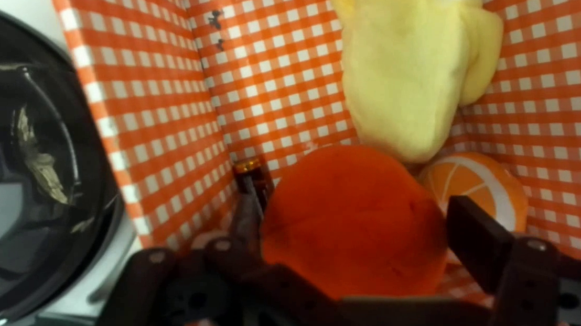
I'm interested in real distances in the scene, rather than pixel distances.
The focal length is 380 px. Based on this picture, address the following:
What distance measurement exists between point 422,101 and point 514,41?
0.162 ft

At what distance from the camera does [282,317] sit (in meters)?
0.084

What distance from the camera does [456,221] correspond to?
0.156m

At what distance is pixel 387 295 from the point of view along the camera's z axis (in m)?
0.155

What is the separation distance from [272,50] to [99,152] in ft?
0.372

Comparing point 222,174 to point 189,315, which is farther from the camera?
point 222,174

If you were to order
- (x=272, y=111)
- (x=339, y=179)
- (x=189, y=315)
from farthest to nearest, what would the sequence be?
(x=272, y=111)
(x=339, y=179)
(x=189, y=315)

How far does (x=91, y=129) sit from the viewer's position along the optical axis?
0.400 ft

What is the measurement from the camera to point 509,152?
0.197m

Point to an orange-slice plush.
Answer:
(490, 190)

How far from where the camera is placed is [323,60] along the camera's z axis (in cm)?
21.1

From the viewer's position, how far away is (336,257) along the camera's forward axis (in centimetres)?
15.6

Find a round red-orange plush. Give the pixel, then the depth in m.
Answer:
(354, 255), 0.155 m

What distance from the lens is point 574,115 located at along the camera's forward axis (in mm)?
163

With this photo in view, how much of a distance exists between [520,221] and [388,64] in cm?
9.6

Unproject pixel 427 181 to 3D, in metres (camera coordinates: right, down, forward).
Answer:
(0.070, 0.009, 0.199)

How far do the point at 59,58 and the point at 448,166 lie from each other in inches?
6.88

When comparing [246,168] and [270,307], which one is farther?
[246,168]

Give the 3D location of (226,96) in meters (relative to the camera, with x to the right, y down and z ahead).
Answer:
(-0.035, -0.036, 0.205)
